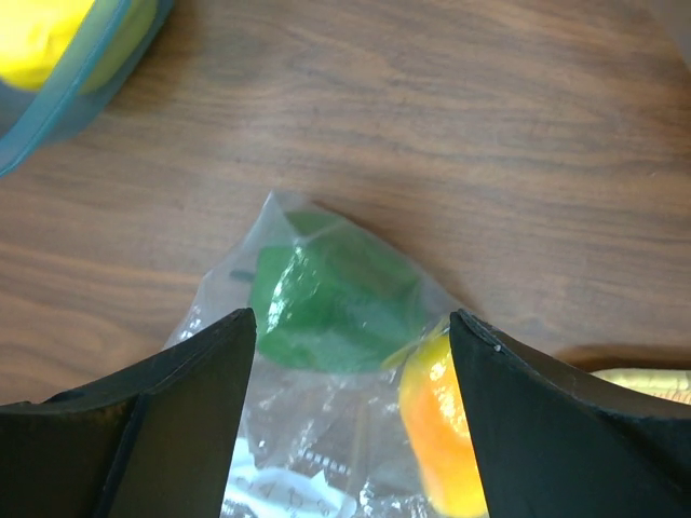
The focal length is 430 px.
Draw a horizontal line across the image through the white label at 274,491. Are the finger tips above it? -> Yes.
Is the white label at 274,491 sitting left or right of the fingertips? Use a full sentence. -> The lateral correction needed for the white label at 274,491 is to the left.
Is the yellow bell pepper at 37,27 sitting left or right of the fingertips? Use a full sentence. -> With respect to the fingers, the yellow bell pepper at 37,27 is located on the left.
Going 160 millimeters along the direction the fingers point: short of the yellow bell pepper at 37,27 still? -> No.
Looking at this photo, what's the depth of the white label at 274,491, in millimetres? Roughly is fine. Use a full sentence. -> The white label at 274,491 sits 265 millimeters from the camera.
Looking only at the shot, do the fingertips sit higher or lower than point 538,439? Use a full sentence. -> The fingertips are higher in the shot.
